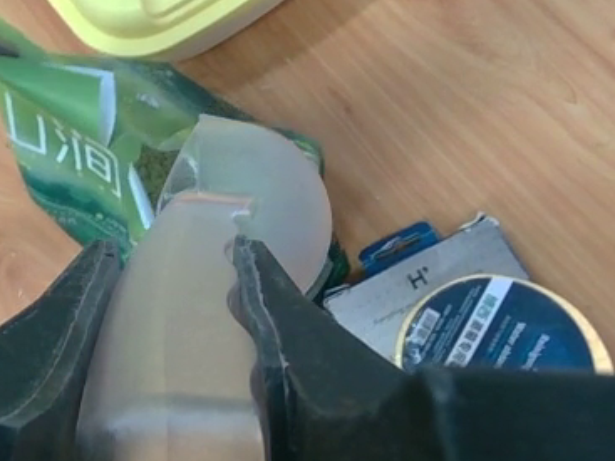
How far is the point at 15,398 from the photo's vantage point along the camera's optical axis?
0.228 feet

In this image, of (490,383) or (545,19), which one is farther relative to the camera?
(545,19)

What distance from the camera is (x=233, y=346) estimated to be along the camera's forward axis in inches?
4.31

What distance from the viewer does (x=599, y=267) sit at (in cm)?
48.6

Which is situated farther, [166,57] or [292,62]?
[292,62]

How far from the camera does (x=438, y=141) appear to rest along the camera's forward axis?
1.683 ft

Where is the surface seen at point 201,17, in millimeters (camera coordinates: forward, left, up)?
(459, 69, 139)

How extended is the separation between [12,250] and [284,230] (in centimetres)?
42.6

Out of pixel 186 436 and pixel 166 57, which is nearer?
pixel 186 436

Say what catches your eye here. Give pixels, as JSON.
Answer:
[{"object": "clear plastic scoop", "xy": [178, 359]}]

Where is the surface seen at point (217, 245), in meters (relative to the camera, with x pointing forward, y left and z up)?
(0.142, 0.018, -0.003)

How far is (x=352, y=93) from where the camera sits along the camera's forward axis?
20.75 inches

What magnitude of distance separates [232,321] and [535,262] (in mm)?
406

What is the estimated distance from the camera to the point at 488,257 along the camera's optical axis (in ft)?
1.515

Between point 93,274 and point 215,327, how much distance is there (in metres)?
0.022

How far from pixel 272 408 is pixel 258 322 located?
23 millimetres

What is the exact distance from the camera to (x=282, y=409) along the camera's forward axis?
0.075 m

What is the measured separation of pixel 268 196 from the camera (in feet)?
0.617
